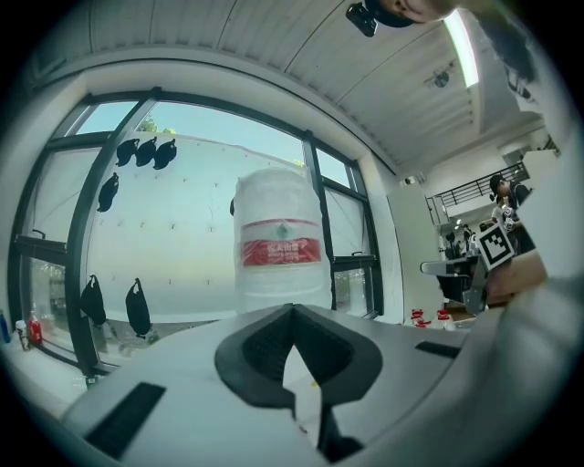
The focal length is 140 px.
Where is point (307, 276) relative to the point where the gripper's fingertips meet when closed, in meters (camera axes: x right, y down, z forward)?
(0.030, 0.042, 0.188)

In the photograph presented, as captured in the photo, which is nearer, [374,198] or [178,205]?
[178,205]

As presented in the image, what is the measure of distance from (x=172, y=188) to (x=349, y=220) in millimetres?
1630

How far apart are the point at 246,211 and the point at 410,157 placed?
3.347 meters

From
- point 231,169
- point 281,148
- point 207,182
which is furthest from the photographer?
point 281,148

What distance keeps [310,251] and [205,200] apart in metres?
0.812

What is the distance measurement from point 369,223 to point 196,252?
1.856 meters

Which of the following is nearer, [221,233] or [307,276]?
[307,276]

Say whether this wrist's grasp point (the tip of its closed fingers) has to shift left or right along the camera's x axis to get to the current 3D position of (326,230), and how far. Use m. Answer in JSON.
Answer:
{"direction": "right", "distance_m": 0.297}

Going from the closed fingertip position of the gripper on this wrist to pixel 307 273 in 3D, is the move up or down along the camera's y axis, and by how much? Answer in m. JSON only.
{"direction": "down", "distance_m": 0.033}

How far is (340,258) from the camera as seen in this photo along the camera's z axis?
119.3 cm

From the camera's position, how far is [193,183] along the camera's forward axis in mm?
777

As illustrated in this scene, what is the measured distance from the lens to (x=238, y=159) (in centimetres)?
99.2

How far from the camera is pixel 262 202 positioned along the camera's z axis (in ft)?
1.047

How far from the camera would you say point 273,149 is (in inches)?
48.51

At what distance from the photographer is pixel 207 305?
2.187 ft

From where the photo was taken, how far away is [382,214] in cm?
156.5

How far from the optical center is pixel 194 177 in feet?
2.585

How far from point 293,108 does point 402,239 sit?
6.247 feet

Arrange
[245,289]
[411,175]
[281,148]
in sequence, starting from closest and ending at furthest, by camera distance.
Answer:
[245,289]
[281,148]
[411,175]

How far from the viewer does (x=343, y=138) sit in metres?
1.547

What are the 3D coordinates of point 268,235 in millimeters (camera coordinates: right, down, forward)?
(-49, 4, 299)

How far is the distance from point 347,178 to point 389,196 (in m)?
0.637

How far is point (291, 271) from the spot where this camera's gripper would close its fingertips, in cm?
17.8

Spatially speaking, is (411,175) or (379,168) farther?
(411,175)

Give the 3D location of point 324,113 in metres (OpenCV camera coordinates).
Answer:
(0.390, -1.416, 1.286)

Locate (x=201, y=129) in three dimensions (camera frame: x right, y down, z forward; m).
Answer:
(-0.761, -0.886, 0.878)
